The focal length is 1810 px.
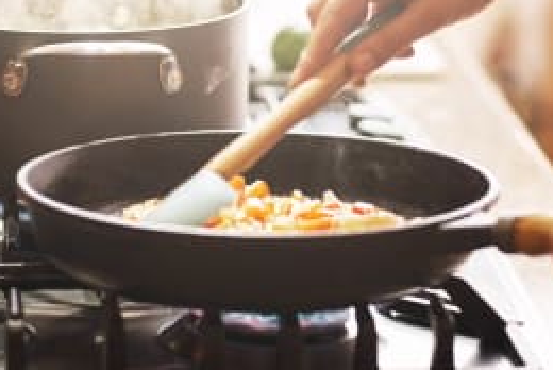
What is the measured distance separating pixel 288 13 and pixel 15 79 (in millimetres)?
1126

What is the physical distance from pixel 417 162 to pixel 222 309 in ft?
1.05

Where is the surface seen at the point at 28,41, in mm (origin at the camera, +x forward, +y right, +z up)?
(1476, -201, 117)

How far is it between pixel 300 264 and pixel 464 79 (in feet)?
3.96

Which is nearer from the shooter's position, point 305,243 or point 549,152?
point 305,243

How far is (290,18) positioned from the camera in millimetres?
2488

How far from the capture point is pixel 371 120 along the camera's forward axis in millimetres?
1997

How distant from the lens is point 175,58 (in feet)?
4.93

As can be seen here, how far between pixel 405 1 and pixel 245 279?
0.40 meters

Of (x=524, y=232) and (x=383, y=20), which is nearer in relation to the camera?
(x=524, y=232)

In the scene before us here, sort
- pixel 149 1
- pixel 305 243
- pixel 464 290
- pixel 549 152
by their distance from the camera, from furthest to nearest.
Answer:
pixel 549 152
pixel 149 1
pixel 464 290
pixel 305 243

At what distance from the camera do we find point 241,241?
3.94 feet

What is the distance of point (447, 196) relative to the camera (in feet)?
4.88

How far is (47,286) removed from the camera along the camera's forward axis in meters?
1.46

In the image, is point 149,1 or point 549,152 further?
point 549,152

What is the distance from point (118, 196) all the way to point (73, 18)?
1.14ft

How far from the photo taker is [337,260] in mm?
1215

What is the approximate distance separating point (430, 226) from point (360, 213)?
200 millimetres

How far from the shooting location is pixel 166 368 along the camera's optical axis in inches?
50.6

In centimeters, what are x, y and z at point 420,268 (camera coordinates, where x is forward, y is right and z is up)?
(125, 10, -6)

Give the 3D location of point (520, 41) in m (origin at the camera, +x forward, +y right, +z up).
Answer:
(5.26, 0.71, 0.42)

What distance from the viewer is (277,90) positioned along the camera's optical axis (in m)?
2.16

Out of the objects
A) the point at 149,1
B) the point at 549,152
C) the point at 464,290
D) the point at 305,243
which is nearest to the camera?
the point at 305,243
